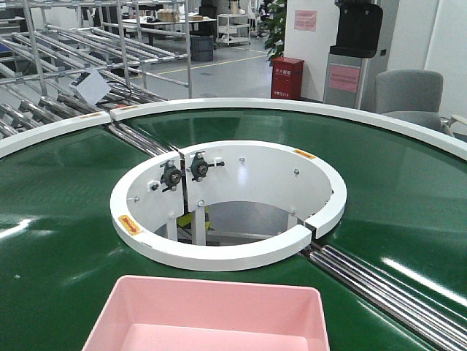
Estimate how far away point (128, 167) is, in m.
1.179
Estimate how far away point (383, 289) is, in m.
0.707
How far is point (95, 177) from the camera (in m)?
1.117
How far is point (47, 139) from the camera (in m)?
1.359
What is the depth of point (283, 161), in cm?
121.1
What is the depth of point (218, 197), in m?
1.320
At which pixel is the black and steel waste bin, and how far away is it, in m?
(352, 66), 3.249 m
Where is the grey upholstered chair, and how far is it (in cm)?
(414, 96), 219.8 cm
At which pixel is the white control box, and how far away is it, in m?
(90, 85), 1.910 m
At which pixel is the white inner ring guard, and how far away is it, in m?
(298, 183), 1.189 m
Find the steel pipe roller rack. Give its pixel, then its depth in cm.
(125, 44), 238.5 cm
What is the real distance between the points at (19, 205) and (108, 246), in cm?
32.6
